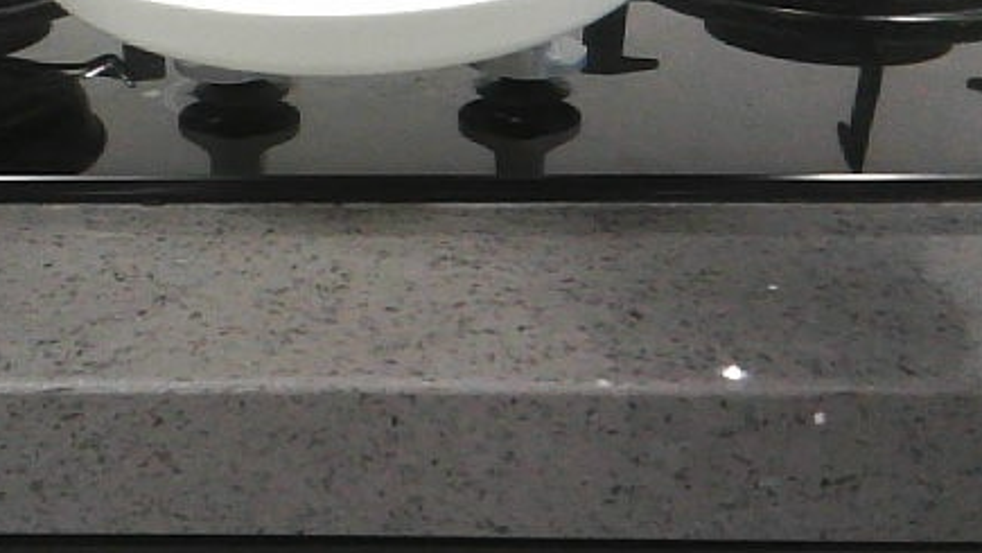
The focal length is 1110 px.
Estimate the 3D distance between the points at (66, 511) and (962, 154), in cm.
81.2
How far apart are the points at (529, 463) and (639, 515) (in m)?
0.03
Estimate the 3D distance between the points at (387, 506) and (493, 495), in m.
0.02
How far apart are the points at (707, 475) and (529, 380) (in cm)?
4.5
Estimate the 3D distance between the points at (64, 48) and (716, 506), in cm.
68.3
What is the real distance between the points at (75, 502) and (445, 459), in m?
0.08
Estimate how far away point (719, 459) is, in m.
0.24
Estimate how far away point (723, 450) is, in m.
0.23
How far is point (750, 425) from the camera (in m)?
0.23
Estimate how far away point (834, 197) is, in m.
0.31
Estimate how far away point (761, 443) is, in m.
0.23
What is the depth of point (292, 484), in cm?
24.0
